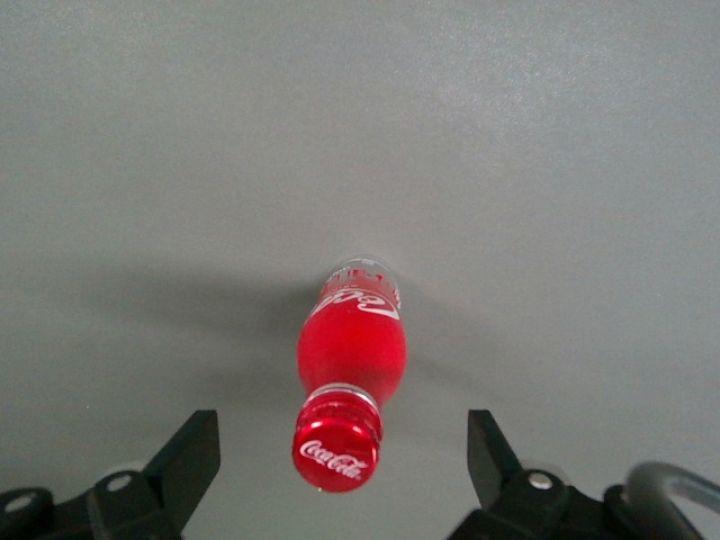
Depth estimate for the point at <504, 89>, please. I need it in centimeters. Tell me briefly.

Along the camera's viewing axis, the point at <504, 89> is 27.4 centimeters out.

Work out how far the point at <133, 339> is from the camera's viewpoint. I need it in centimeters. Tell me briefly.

The camera sees the point at <133, 339> at a depth of 31.1 centimeters.

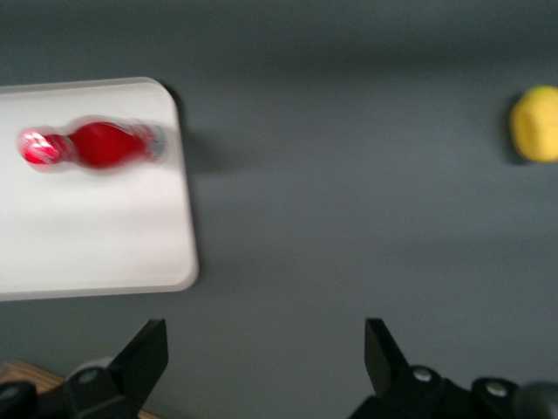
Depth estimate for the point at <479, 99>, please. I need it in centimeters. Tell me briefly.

Along the camera's viewing axis, the point at <479, 99> is 40.0 centimeters out.

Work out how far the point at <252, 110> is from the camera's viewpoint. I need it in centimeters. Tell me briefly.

The camera sees the point at <252, 110> at a depth of 40.6 centimeters.

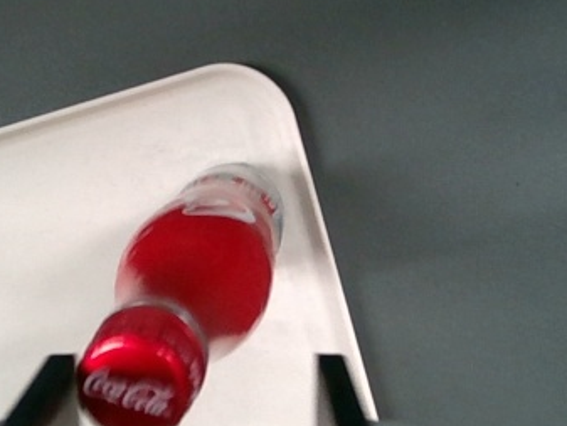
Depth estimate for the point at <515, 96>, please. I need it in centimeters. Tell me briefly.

Along the camera's viewing axis, the point at <515, 96> is 30.7 centimeters out.

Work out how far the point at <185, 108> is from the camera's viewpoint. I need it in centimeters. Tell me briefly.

The camera sees the point at <185, 108> at a depth of 30.6 centimeters.

